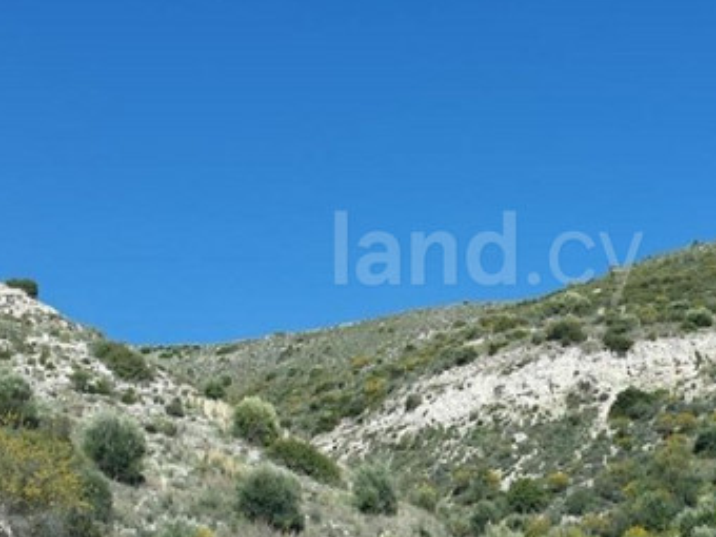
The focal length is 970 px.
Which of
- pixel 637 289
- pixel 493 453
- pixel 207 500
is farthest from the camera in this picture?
pixel 637 289

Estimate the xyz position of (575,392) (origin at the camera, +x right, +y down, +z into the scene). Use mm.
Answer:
(10028, 5740, 43797)

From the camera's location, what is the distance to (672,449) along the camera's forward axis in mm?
35373

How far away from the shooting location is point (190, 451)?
23.8 metres

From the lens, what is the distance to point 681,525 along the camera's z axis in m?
27.1

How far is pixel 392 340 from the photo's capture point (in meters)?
68.2

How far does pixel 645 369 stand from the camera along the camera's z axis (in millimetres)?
44479

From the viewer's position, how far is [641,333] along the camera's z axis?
47.3 m

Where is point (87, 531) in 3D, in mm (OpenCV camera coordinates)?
(-3323, 3276, 12663)

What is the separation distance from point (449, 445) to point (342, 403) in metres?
10.2

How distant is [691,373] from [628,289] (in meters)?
18.5

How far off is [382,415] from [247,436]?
824 inches

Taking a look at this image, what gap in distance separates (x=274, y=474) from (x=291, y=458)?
5903 millimetres

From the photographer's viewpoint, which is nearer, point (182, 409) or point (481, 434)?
point (182, 409)

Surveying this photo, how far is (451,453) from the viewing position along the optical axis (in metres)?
41.8

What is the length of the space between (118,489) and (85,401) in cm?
834

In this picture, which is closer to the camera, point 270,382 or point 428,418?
point 428,418

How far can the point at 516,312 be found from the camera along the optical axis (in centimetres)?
6260

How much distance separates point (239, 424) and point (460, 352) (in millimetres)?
24247

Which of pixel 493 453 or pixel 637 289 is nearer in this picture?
pixel 493 453

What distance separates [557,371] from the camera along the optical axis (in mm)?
45559

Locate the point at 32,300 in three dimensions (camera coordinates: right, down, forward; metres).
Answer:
(-12.02, 1.17, 38.17)

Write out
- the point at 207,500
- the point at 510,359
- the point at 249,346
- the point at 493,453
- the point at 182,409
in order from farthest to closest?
1. the point at 249,346
2. the point at 510,359
3. the point at 493,453
4. the point at 182,409
5. the point at 207,500
